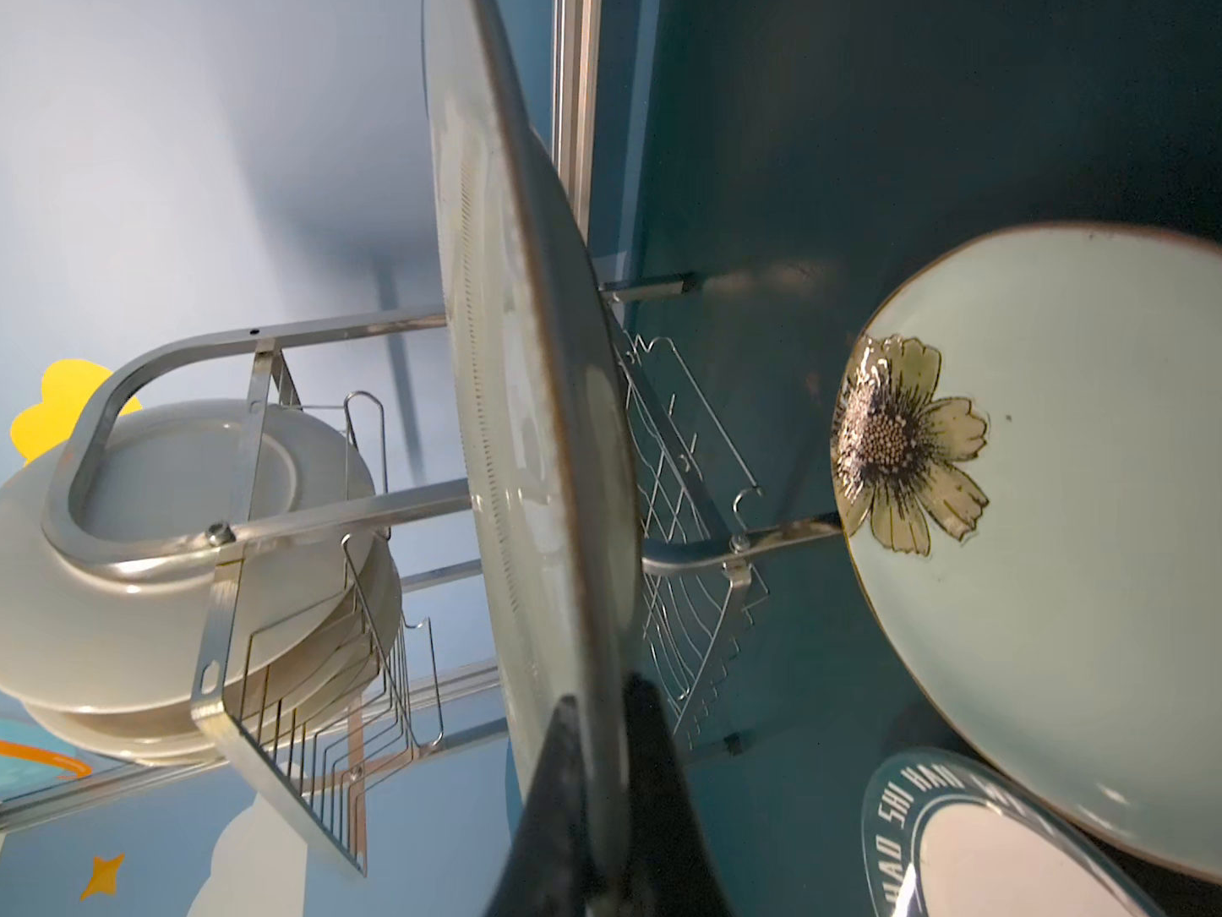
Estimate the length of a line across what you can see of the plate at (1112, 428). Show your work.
Actual size ≈ 18.7 cm
Edge pixels: (1112, 226), (1112, 842)
Apparent size = 842 − 226 = 616 px
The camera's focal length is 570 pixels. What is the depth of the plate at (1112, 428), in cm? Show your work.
Distance = focal length × actual size ÷ apparent size = 570 × 18.7 ÷ 616 = 17.3 cm
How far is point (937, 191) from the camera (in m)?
0.240
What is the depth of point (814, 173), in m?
0.306
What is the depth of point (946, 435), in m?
0.247
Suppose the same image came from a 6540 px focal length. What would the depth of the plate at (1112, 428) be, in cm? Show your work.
Distance = focal length × actual size ÷ apparent size = 6540 × 18.7 ÷ 616 = 198.5 cm
